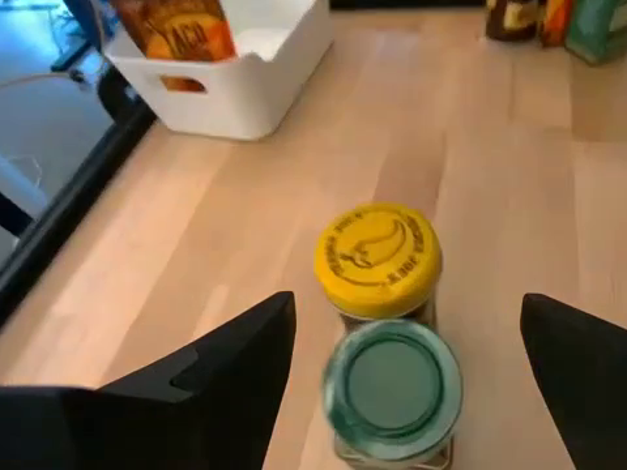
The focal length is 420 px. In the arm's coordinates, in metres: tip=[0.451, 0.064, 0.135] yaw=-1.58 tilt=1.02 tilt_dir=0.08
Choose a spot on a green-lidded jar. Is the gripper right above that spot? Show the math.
Green-lidded jar: at (392, 383)
Going straight down, the gripper lands at: (407, 362)
Offset right in the picture ≈ -0.005 m
Offset up in the picture ≈ -0.006 m
Picture right, in the arm's axes = (cos(yaw), sin(yaw)) = (cos(-1.58), sin(-1.58)) = (-0.009, -1.000)
Picture up, in the arm's axes = (-sin(yaw), cos(yaw)) = (1.000, -0.009)
Move = offset right × picture right + offset up × picture up = -0.005 × (-0.009, -1.000) + (-0.006) × (1.000, -0.009) = (-0.006, 0.005) m
New position = tip + move = (0.451, 0.064) + (-0.006, 0.005) = (0.445, 0.069) m
Length of the move = √((-0.006)² + 0.005²) = 0.008 m
Lined up (within 0.02 m)? 0.008 < 0.02, so yes
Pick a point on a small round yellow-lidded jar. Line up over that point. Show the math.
Small round yellow-lidded jar: at (376, 259)
Going straight down, the gripper lands at: (407, 362)
Offset right in the picture ≈ -0.008 m
Offset up in the picture ≈ 0.039 m
Picture right, in the arm's axes = (cos(yaw), sin(yaw)) = (cos(-1.58), sin(-1.58)) = (-0.009, -1.000)
Picture up, in the arm's axes = (-sin(yaw), cos(yaw)) = (1.000, -0.009)
Move = offset right × picture right + offset up × picture up = -0.008 × (-0.009, -1.000) + 0.039 × (1.000, -0.009) = (0.039, 0.008) m
New position = tip + move = (0.451, 0.064) + (0.039, 0.008) = (0.490, 0.072) m
Length of the move = √(0.039² + 0.008²) = 0.040 m
Lined up to begin with (within 0.02 m)? 0.040 ≥ 0.02, so no
